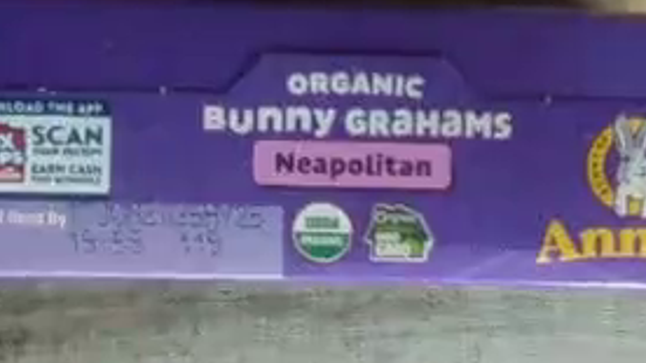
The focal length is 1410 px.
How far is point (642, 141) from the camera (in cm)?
22.3
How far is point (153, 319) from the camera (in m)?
0.498
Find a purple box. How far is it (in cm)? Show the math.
Pixel: (127, 139)
Endpoints: (355, 281), (361, 9)
Size in pixels = sqrt((361 - 355)**2 + (281 - 9)**2) = 272 px
True size ~ 4.3 cm
Distance from the camera = focal length * true size / size in pixels = 1410 * 4.3 / 272 = 22.3 cm
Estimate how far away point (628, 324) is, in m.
0.490
